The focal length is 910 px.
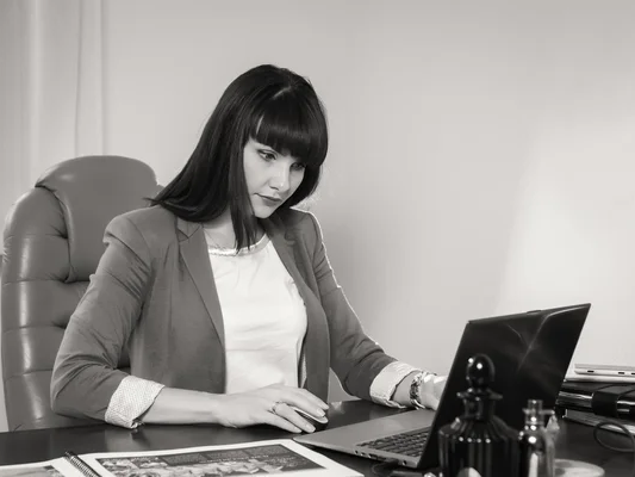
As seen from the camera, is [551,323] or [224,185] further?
[224,185]

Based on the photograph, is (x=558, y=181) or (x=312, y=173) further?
(x=558, y=181)

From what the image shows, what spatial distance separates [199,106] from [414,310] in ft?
3.03

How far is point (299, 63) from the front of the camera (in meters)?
2.85

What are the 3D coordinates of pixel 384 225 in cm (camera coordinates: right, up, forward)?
(21, 4, 289)

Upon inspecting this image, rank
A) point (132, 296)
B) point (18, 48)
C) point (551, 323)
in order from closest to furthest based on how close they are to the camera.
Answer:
point (551, 323)
point (132, 296)
point (18, 48)

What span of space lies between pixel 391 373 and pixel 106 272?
0.57m

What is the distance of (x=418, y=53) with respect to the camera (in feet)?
9.33

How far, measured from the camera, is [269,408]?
141 cm

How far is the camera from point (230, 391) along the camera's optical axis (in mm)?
1825

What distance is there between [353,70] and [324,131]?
115 centimetres

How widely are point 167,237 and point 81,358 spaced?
33 centimetres

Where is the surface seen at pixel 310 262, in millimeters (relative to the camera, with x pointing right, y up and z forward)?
(-16, -55, 2027)

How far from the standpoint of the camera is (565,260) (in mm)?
2710

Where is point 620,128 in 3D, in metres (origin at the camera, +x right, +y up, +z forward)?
(0.88, 0.32, 2.64)

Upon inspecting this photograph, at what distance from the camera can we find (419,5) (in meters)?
2.84

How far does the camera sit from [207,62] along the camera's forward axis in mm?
2714

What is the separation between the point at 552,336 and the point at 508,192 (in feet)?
5.45

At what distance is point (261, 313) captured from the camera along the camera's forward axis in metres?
1.87

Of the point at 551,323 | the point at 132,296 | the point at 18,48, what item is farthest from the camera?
the point at 18,48

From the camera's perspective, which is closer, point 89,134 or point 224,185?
point 224,185

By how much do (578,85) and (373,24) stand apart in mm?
674

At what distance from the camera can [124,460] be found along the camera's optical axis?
1.18 meters
